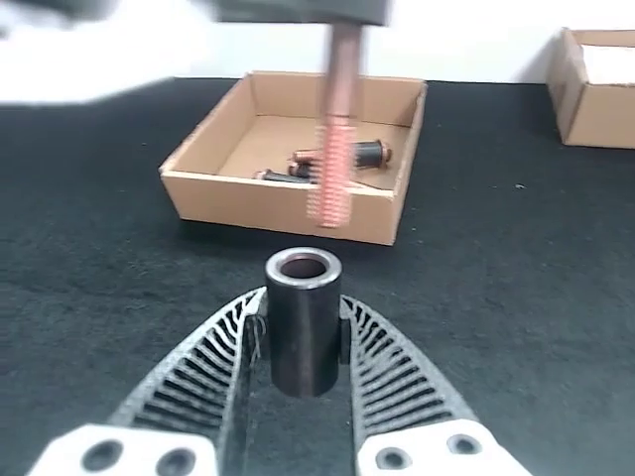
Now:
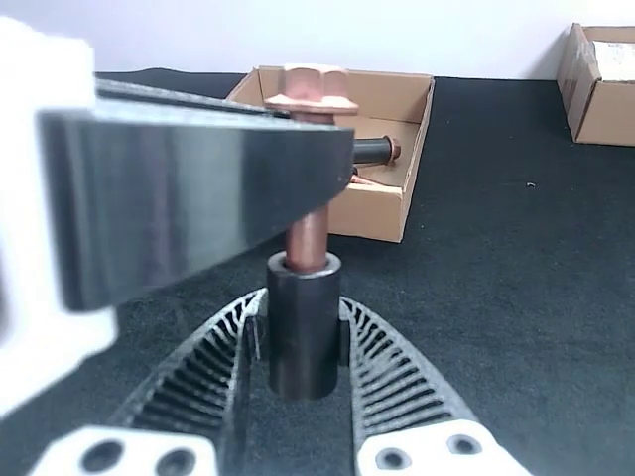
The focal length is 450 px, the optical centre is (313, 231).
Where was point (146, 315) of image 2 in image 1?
[138, 320]
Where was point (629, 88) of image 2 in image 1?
[616, 91]
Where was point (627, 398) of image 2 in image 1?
[615, 397]
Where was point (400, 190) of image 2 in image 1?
[391, 193]
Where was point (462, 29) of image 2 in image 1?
[453, 33]
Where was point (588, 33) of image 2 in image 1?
[578, 37]
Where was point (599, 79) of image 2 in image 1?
[587, 83]
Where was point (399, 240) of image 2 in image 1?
[391, 243]
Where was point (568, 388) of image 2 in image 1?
[556, 388]
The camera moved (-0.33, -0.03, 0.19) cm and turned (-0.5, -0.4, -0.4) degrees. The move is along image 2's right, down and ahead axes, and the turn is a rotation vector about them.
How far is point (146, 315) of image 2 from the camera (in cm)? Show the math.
Match in image 1: (138, 320)
Lens distortion: small
With the camera's turn undone = (138, 320) rotated by (0.5, 0.4, 0.4) degrees = (141, 314)
Disparity in x = 141 − 146 = -5 px, too small to triangulate
Estimated depth ≈ 26.3 cm
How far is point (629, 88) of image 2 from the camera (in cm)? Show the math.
Match in image 1: (616, 91)
Lens distortion: small
With the camera's turn undone = (616, 91) rotated by (0.5, 0.4, 0.4) degrees = (622, 88)
Disparity in x = 622 − 629 = -7 px, too small to triangulate
Estimated depth ≈ 29.7 cm
